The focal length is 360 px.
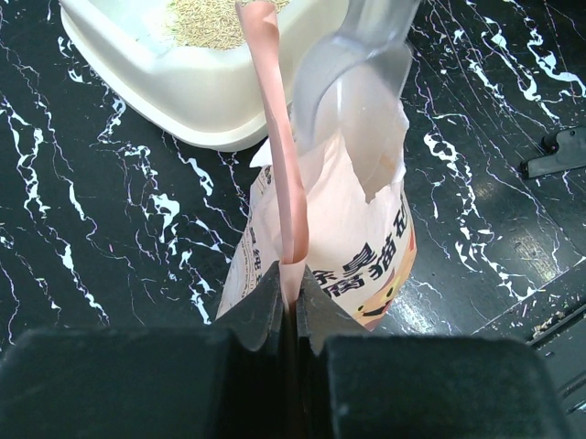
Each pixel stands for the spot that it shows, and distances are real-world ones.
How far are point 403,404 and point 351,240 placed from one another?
14.2cm

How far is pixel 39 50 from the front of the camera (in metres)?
0.46

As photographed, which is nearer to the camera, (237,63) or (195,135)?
(237,63)

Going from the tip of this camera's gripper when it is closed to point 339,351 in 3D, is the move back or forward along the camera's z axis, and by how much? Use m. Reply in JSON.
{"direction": "back", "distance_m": 0.116}

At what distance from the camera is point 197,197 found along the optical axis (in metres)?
0.41

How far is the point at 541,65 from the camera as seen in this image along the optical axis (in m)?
0.42

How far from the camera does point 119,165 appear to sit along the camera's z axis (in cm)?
42.2

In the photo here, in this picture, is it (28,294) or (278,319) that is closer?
(278,319)

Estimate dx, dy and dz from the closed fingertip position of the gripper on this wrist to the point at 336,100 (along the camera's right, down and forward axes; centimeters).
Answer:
(2.2, -7.7, 1.7)

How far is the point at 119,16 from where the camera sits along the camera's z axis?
16.93 inches

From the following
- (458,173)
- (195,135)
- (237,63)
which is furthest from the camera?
(458,173)

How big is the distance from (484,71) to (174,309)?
0.45m

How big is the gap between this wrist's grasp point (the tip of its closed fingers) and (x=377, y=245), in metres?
0.07

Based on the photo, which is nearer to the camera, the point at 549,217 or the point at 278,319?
the point at 278,319

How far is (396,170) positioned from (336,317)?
12.7 centimetres

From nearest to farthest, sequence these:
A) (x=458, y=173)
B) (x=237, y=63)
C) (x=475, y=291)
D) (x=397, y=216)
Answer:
1. (x=397, y=216)
2. (x=237, y=63)
3. (x=475, y=291)
4. (x=458, y=173)

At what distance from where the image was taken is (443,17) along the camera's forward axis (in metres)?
0.44

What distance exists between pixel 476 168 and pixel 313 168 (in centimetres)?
32.0

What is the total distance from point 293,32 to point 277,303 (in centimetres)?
26.4

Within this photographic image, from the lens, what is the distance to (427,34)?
17.06 inches

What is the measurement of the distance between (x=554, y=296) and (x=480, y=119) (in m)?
0.21

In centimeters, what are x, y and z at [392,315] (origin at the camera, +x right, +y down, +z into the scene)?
(10.1, 9.7, 36.9)

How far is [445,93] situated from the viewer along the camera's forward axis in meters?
0.42

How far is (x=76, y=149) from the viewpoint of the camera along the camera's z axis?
16.91 inches

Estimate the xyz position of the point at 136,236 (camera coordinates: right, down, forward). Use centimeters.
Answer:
(-17.8, 1.5, 40.2)

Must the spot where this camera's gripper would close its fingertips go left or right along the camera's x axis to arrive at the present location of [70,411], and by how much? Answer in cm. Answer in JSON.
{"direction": "left", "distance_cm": 1.7}

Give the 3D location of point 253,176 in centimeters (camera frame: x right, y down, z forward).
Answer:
(-4.7, -5.4, 40.9)
